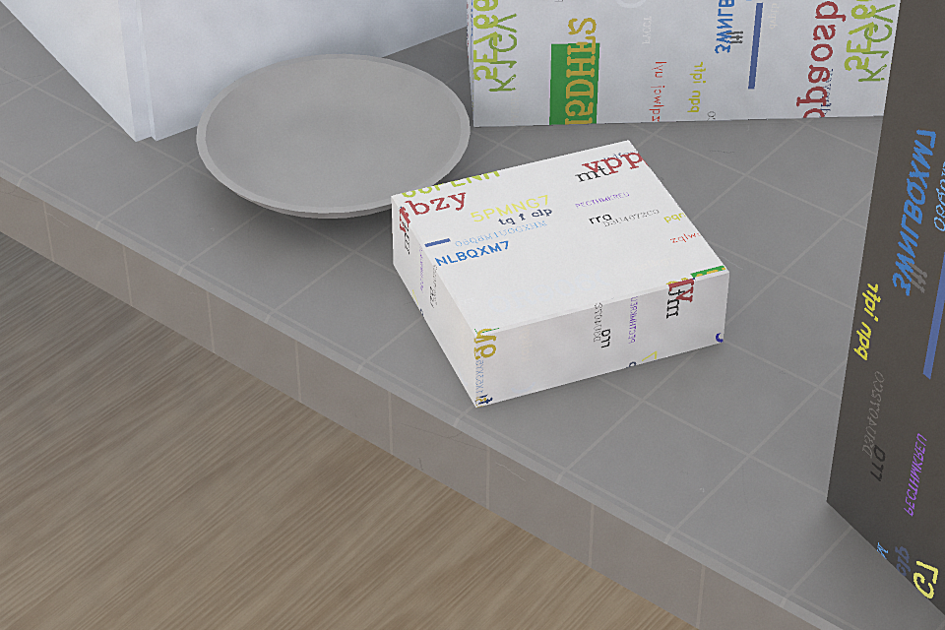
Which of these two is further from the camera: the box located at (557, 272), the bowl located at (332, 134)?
The bowl
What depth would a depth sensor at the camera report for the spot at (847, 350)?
65.7 cm
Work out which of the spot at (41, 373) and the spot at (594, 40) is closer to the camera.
The spot at (594, 40)
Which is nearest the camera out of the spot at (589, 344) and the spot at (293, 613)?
The spot at (589, 344)
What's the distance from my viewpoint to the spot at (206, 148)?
71.0 cm
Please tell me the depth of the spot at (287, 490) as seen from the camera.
147.5 cm
